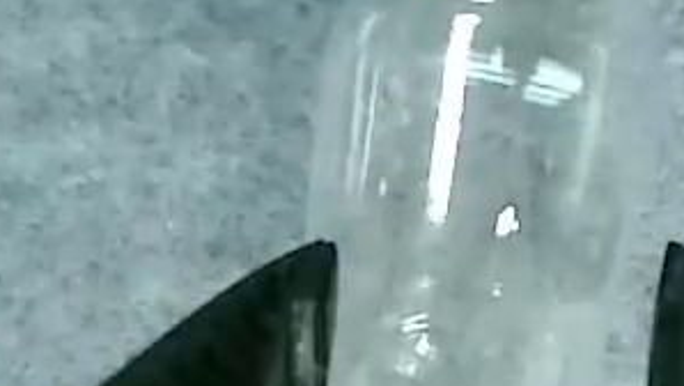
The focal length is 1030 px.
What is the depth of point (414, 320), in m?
0.152
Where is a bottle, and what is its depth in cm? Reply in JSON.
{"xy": [464, 194], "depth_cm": 14.4}
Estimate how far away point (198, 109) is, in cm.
15.3
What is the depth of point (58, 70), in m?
0.151
